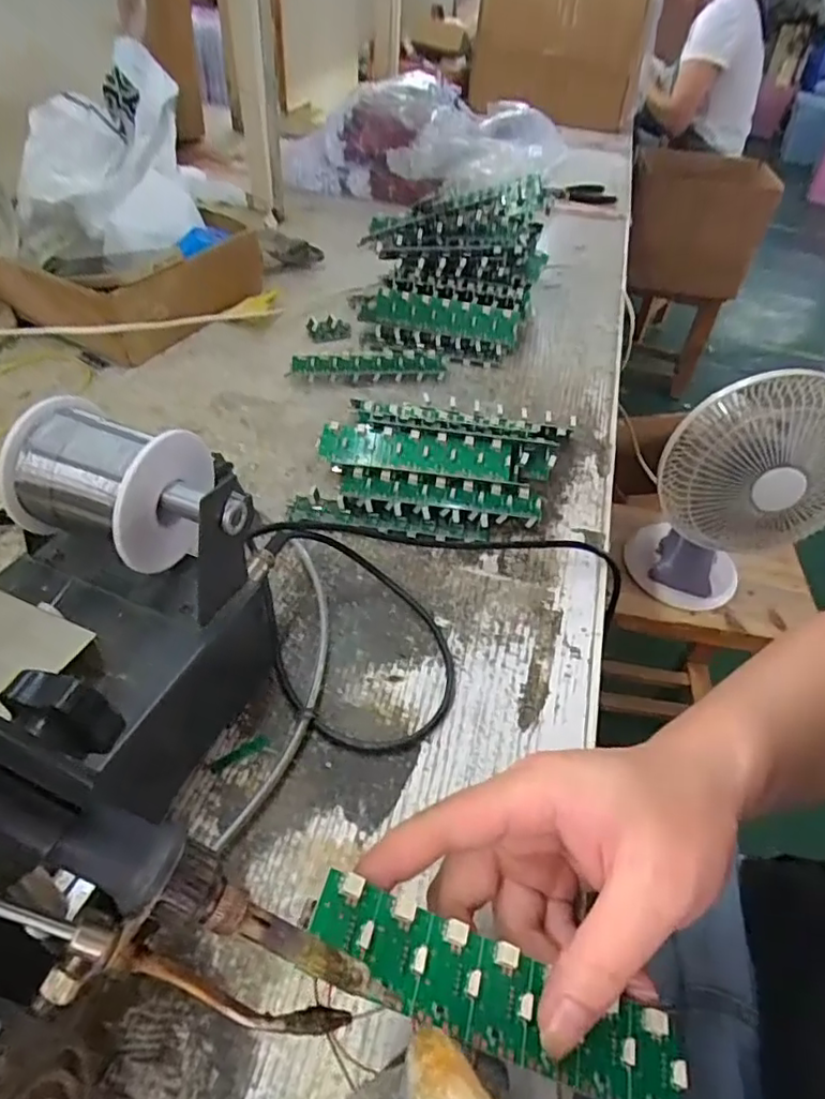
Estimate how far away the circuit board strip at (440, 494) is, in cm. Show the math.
Edges: (339, 481), (542, 505)
Real size ≈ 14.5 cm
Apparent size = √((542 − 339)² + (505 − 481)²) = 204 px
Focal length ≈ 630 px
Depth = focal length × real size / apparent size = 630 × 14.5 / 204 = 44.8 cm
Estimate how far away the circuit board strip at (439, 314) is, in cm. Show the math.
Edges: (360, 301), (520, 331)
Real size ≈ 15.8 cm
Apparent size = √((520 − 360)² + (331 − 301)²) = 163 px
Depth = focal length × real size / apparent size = 630 × 15.8 / 163 = 61.1 cm
